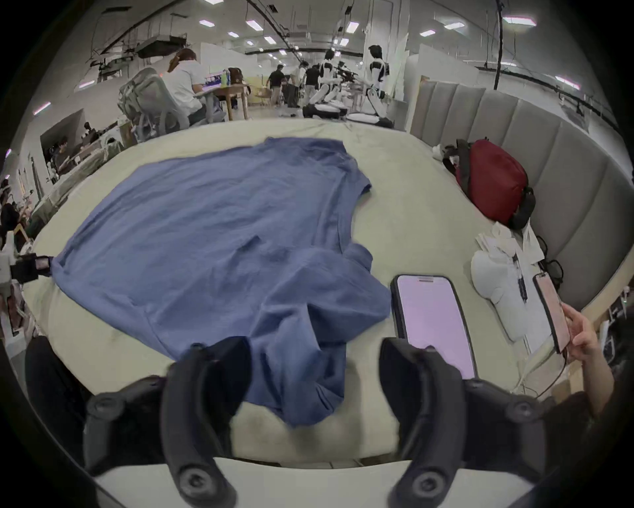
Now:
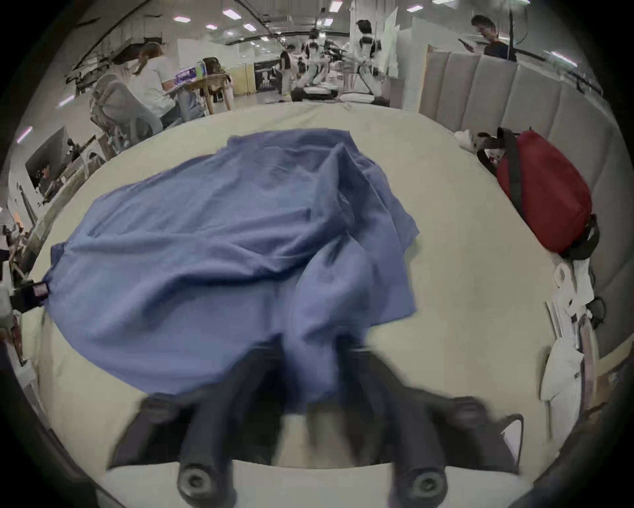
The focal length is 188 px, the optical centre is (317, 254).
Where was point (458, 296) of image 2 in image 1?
[391, 214]
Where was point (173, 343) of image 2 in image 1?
[236, 217]
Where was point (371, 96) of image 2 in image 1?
[377, 117]
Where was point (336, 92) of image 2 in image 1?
[345, 111]
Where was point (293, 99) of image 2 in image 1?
[304, 115]
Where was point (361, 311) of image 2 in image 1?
[335, 206]
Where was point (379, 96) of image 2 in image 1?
[384, 118]
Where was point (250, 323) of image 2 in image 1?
[283, 208]
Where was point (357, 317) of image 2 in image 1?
[333, 207]
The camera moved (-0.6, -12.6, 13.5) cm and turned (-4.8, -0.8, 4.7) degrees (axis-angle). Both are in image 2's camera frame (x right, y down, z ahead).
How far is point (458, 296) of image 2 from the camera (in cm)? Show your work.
In image 1: (391, 214)
Lens distortion: too large to triangulate
Depth ≈ 12.4 cm
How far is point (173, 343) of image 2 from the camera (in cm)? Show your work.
In image 1: (236, 217)
Lens distortion: too large to triangulate
Depth ≈ 10.1 cm
